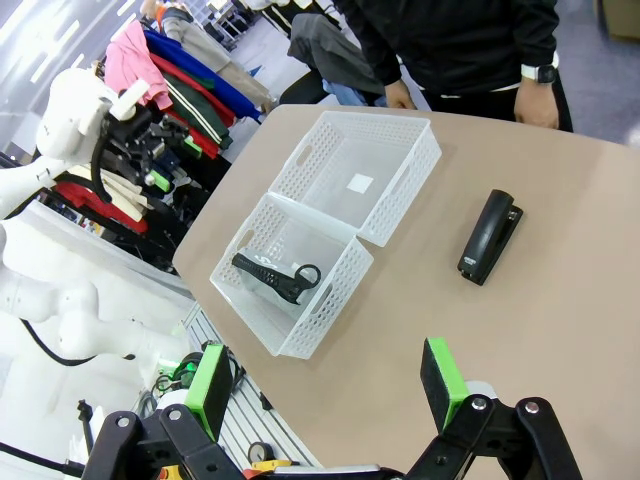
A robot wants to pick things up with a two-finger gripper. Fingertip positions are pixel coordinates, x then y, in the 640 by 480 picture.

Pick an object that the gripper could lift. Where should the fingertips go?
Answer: [[466, 237], [516, 238]]

